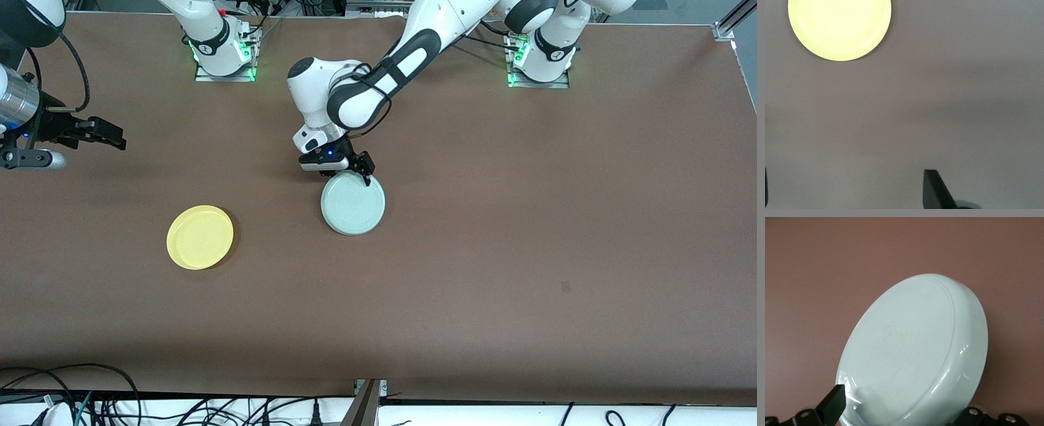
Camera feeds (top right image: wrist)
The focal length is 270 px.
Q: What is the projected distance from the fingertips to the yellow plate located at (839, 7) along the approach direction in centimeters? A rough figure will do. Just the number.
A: 35
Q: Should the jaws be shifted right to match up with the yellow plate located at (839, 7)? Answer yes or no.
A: no
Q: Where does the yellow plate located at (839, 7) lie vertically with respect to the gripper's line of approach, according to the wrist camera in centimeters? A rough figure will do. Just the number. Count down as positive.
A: -15
